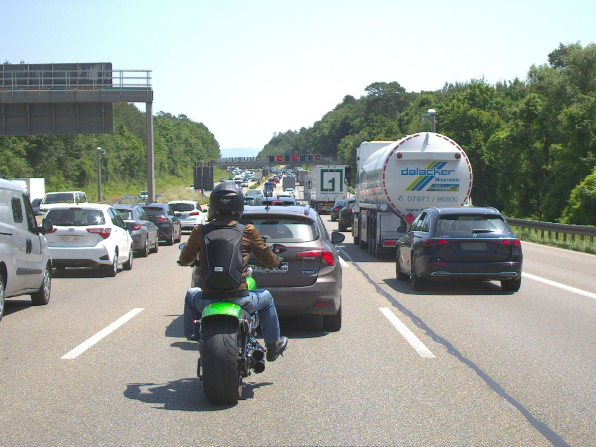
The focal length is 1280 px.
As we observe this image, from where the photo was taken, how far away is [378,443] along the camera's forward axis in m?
8.08

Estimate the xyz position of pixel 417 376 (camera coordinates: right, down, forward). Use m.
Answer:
(1.06, 1.34, 11.26)

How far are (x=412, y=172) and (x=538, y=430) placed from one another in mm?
24534

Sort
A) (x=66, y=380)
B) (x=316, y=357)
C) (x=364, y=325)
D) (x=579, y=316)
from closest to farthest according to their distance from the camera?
1. (x=66, y=380)
2. (x=316, y=357)
3. (x=364, y=325)
4. (x=579, y=316)

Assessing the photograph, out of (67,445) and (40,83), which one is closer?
(67,445)

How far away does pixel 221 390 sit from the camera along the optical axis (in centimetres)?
897

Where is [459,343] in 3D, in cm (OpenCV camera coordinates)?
(178, 131, 1408)

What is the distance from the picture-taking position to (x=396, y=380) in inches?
428

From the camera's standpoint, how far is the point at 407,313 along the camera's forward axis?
1776 centimetres

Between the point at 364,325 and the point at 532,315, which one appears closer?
the point at 364,325

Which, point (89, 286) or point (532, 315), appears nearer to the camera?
point (532, 315)

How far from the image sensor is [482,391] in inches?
408

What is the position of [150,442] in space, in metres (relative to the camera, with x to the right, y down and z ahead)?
(-0.94, 1.39, 8.20)

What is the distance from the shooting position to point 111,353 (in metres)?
12.9

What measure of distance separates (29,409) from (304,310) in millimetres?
5123

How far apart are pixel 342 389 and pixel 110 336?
478 centimetres

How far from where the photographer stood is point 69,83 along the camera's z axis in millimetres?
72206

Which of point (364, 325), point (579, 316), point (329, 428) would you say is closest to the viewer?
point (329, 428)

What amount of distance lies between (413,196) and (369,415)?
79.1 feet

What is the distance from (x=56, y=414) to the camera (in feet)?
30.1

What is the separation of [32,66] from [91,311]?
57.4 meters

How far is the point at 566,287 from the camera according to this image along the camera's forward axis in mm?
23476

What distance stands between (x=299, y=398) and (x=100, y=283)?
1429 centimetres
